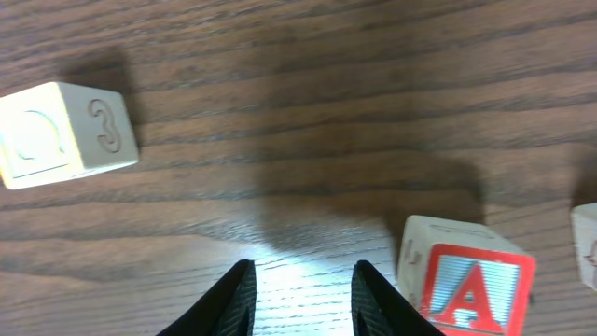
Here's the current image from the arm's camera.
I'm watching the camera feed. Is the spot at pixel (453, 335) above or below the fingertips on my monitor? below
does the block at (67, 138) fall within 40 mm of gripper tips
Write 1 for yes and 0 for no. 0
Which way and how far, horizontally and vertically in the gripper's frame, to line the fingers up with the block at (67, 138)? 74 mm left, then 38 mm up
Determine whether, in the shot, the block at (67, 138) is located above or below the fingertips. above
